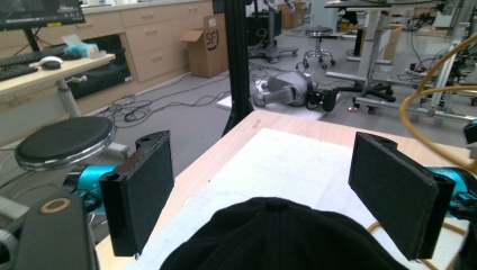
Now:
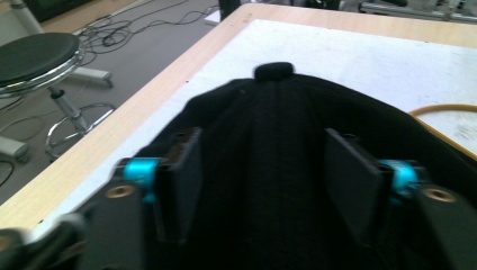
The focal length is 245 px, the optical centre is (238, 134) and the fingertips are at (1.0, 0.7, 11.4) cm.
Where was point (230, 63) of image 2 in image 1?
[242, 167]
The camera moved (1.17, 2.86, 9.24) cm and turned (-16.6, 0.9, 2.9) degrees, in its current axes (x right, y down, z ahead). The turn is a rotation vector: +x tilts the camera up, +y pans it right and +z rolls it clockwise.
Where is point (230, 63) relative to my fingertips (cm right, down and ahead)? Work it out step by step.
In image 1: (242, 167)
Lens distortion: small
Corrected for the turn = (242, 167) rotated by (16.6, -0.9, -2.9) degrees = (238, 95)
Disparity in y = 95 - 63 = 32 px
Pixels from centre = 95 - 134 = -39 px
Depth = (focal length · move down - pixels from centre · move ahead) / disparity = (245 · 2.86 - (-39) · 9.24) / 32 = (700.7 - (-360.36)) / 32 = 1061.06 / 32 = 33.2 cm
Right of the camera ≈ -1.2 cm
Down from the camera ≈ -9.7 cm
Offset = (right, down, depth) - fingertips = (-1.2, -9.7, 33.2) - (1.0, 0.7, 11.4) = (-2.2, -10.4, 21.8) cm
Would the fingertips close on that exact spot? no
